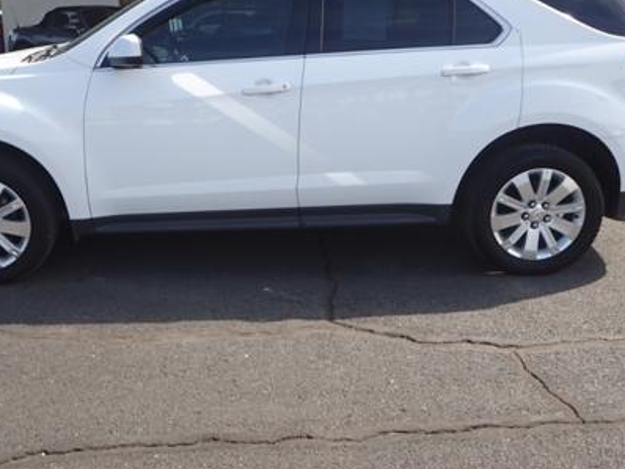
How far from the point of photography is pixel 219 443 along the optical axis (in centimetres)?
297

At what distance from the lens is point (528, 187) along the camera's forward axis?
4.56 metres

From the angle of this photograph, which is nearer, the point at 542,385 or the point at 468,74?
the point at 542,385

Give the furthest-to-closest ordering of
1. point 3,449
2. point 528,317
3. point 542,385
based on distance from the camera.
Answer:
point 528,317
point 542,385
point 3,449

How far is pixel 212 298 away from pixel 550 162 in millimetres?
2149

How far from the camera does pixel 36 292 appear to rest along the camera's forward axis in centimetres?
439

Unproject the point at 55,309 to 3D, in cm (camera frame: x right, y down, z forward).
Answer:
(-143, 42, 416)

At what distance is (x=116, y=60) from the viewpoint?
414cm

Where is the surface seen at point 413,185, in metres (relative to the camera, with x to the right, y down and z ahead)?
(0.60, -0.29, 4.52)

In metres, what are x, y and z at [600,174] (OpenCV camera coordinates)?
(1.79, -0.37, 4.80)

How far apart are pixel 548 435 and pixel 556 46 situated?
2.44 metres

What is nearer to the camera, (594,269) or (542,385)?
(542,385)

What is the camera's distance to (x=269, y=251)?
16.9 feet

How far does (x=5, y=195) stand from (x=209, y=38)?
4.93ft

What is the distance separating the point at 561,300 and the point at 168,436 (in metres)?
2.43

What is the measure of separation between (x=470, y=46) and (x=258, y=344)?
2.15 m

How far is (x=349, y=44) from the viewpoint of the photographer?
442 centimetres

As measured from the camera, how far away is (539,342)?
384cm

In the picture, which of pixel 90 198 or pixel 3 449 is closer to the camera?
pixel 3 449

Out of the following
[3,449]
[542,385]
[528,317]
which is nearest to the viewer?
[3,449]

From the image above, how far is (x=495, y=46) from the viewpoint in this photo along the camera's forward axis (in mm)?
4457

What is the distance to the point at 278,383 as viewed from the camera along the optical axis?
3413 millimetres

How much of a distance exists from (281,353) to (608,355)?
61.2 inches
